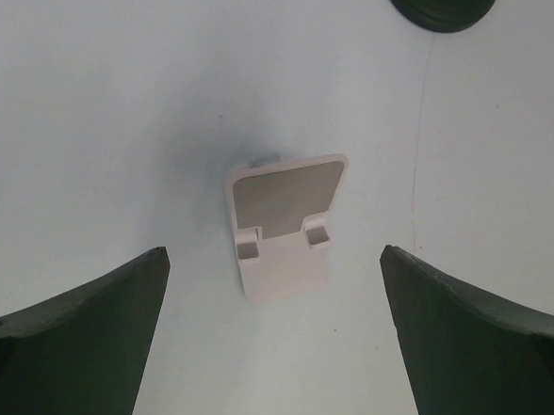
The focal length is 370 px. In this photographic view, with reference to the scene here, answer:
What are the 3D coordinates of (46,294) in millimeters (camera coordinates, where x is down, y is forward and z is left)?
(65, 275, 173)

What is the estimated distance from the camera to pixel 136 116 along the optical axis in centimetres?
29.8

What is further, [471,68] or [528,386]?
[471,68]

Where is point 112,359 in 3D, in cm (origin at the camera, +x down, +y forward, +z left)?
(4.2, 10.2, 4.6)

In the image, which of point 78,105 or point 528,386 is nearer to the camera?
point 528,386

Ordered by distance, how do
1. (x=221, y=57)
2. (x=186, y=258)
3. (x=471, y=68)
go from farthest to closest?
1. (x=471, y=68)
2. (x=221, y=57)
3. (x=186, y=258)

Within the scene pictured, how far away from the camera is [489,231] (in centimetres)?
32.4

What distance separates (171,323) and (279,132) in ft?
0.580

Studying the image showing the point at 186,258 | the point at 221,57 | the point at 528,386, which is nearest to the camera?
the point at 528,386

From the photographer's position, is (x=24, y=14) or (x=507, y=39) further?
(x=507, y=39)

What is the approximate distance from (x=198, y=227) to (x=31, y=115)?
158mm

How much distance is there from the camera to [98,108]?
0.967ft

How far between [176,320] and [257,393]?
3.36 inches

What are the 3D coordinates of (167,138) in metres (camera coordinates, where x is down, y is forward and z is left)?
(-0.056, 0.299, 0.089)

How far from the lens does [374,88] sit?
32.6cm

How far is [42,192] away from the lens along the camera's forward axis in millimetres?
283

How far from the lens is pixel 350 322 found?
0.301 metres

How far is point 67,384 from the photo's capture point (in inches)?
3.17

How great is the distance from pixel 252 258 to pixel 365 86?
0.606 ft

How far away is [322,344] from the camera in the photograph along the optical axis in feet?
0.973

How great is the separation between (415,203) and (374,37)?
15.6 cm

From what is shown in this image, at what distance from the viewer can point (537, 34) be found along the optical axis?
352mm

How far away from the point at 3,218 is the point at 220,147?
0.569 feet
